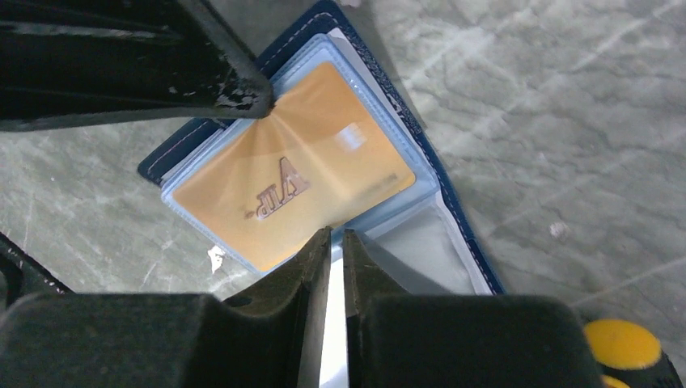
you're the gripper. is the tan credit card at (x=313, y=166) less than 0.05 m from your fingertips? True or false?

True.

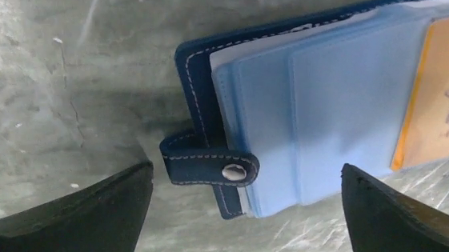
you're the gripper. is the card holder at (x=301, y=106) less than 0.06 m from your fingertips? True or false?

True.

